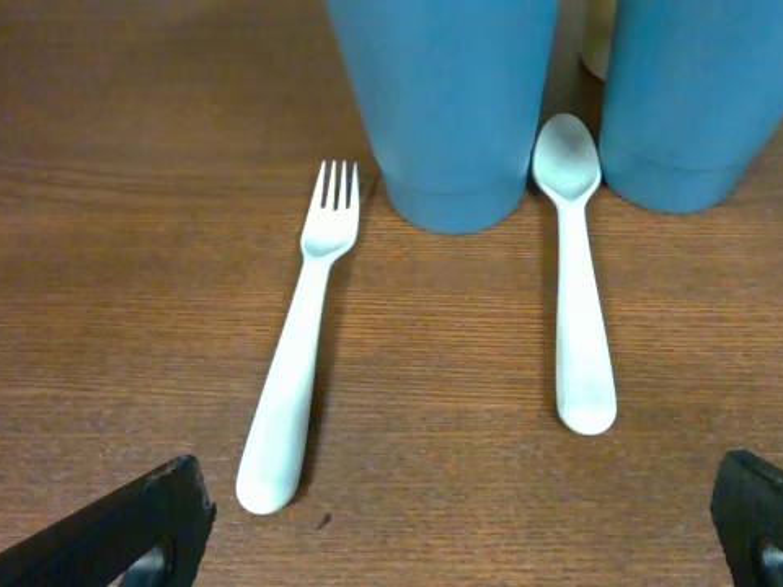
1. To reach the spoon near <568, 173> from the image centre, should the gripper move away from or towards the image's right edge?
towards
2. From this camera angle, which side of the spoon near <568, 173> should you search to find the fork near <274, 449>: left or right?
left
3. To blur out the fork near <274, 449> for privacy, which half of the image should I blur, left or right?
left
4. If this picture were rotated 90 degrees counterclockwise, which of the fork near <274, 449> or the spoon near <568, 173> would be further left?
the spoon
